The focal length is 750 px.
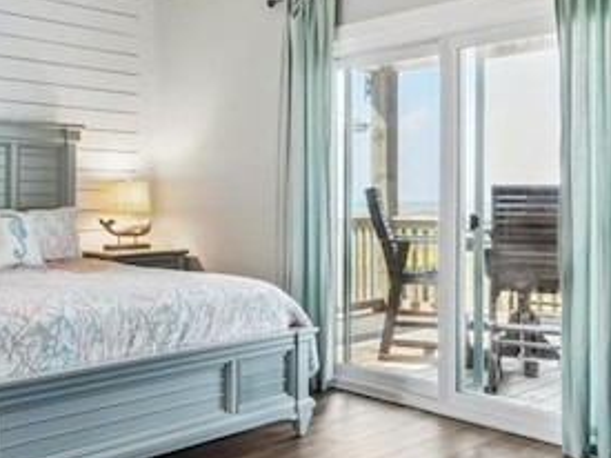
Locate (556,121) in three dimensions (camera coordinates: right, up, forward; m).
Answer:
(1.16, 0.51, 3.65)

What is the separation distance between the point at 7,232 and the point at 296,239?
168 centimetres

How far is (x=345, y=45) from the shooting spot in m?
4.35

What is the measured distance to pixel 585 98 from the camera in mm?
3330

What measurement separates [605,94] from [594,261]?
70cm

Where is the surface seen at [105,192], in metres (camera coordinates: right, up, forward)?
(-1.47, 0.27, 5.31)

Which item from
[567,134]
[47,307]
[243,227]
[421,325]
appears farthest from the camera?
[243,227]

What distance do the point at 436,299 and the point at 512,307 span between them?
0.39m

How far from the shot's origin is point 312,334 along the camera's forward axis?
368cm

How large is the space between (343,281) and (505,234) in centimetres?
102

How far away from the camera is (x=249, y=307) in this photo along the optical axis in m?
3.41

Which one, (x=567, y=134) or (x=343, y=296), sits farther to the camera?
(x=343, y=296)

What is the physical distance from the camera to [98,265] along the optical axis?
4250 mm

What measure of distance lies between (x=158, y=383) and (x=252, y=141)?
2227 millimetres

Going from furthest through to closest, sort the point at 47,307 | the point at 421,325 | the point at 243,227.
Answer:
the point at 243,227, the point at 421,325, the point at 47,307

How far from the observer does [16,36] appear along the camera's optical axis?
474 cm

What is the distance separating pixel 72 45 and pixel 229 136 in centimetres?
131

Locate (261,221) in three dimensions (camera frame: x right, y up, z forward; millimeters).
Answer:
(-302, 56, 4868)

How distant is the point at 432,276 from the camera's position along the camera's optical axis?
4155 mm

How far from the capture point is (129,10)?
5.42m

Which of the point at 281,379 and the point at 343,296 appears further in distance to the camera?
the point at 343,296

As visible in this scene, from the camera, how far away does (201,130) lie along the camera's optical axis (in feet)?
17.2

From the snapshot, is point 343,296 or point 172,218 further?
point 172,218
